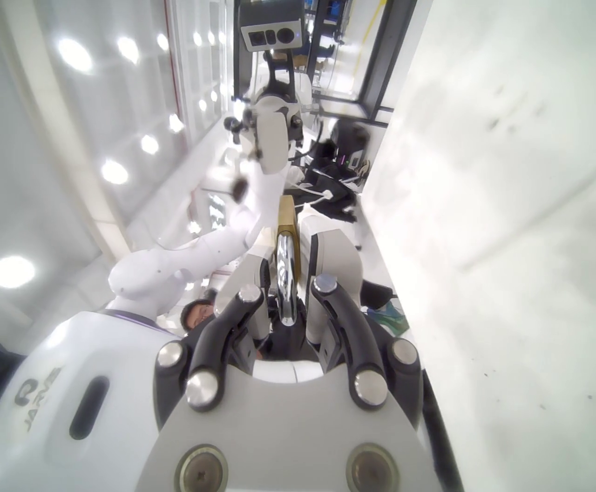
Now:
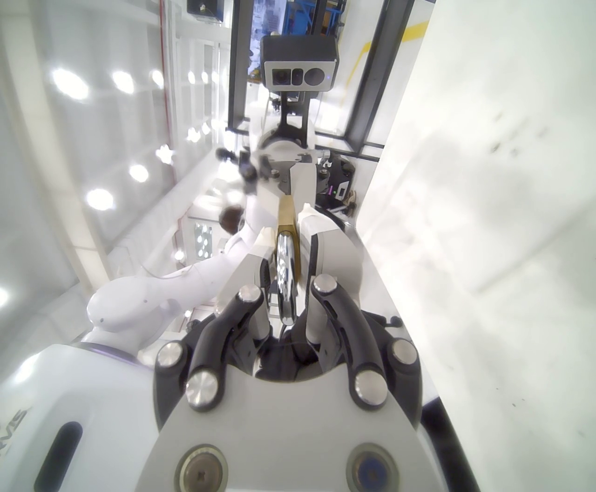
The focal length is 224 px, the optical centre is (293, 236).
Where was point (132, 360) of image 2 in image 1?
[152, 324]
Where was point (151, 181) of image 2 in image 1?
[163, 153]
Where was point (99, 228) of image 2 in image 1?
[117, 201]
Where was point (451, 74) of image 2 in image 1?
[461, 37]
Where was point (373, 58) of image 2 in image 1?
[389, 12]
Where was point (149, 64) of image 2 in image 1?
[153, 27]
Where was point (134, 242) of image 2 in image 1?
[151, 215]
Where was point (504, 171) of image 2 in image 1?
[502, 147]
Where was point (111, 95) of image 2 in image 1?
[117, 63]
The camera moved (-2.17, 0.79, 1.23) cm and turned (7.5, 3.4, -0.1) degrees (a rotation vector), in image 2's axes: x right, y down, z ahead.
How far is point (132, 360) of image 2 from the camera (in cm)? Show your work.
Match in image 1: (152, 324)
Lens distortion: too large to triangulate
Estimated depth ≈ 33.2 cm
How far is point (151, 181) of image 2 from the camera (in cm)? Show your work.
Match in image 1: (163, 153)
Lens distortion: small
Corrected for the turn = (163, 153) rotated by (-7.5, -3.4, 0.1) degrees = (150, 182)
Shift in x = 150 - 151 = -1 px, too small to triangulate
Estimated depth ≈ 428.3 cm
